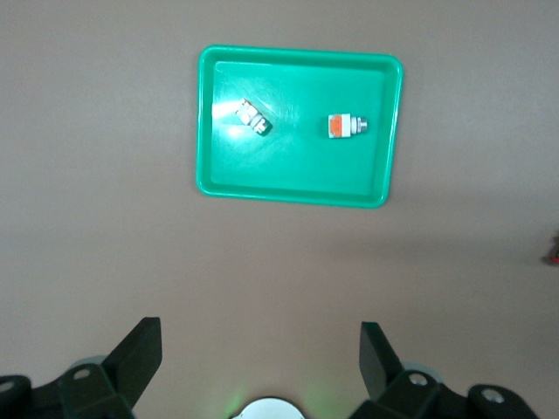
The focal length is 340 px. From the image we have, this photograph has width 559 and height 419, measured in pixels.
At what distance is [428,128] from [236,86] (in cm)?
34.2

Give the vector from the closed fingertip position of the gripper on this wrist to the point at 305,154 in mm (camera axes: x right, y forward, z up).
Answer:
(51, 441, 166)

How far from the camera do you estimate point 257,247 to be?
2.113 feet

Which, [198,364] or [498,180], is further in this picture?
[198,364]

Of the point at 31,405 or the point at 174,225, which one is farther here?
the point at 174,225

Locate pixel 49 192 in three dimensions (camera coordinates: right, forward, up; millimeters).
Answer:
(-445, 642, 40)

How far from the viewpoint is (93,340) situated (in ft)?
2.302

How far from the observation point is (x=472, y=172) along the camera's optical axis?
1.956 ft

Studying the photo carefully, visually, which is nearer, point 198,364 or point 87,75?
point 87,75

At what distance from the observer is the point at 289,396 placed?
70.5 centimetres

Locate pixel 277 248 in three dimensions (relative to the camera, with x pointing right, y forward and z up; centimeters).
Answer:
(-0.9, 64.2, -6.6)

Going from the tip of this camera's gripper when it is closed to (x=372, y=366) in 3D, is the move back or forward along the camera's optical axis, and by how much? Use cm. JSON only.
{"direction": "back", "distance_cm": 3.6}

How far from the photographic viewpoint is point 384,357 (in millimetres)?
119

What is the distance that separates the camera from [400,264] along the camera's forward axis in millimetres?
637

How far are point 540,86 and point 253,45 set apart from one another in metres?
0.486

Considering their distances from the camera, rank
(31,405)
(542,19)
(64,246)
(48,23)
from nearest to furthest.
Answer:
1. (31,405)
2. (542,19)
3. (48,23)
4. (64,246)

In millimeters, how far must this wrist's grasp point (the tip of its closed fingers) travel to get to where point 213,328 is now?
561

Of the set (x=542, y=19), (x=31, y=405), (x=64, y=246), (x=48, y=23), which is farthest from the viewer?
(x=64, y=246)

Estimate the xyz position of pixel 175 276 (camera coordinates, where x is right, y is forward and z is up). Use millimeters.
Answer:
(-209, 664, -124)

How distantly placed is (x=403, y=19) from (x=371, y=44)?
6.3 centimetres

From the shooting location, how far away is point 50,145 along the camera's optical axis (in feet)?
2.045

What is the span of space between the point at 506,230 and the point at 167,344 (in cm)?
69.4

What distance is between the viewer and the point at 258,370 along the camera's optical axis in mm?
697

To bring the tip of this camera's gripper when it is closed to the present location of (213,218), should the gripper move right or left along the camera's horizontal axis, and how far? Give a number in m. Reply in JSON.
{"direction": "left", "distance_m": 0.119}

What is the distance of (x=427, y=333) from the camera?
2.173 ft

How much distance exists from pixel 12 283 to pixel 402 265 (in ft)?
2.553

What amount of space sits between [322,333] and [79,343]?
0.510 metres
